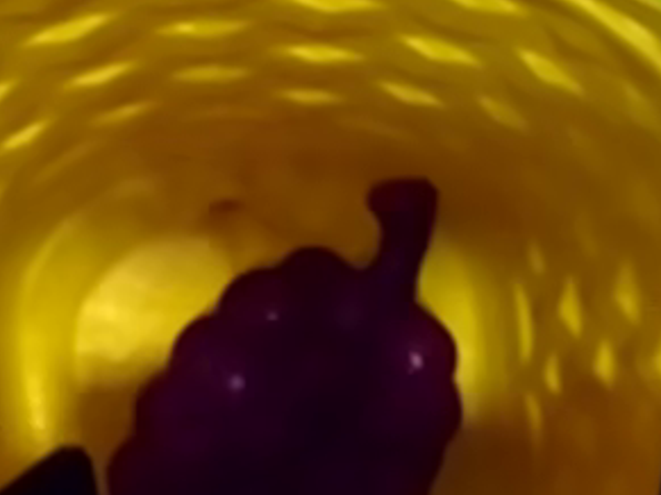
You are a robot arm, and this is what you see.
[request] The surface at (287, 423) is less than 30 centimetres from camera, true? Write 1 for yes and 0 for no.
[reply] 1
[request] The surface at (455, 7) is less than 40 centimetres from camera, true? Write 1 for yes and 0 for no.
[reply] 1
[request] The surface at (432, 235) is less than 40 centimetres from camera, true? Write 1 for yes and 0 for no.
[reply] 1
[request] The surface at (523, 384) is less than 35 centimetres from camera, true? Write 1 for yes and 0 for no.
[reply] 1
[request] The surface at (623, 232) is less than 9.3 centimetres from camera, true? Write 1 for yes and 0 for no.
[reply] 0
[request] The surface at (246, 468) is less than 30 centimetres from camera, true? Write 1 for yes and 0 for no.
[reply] 1
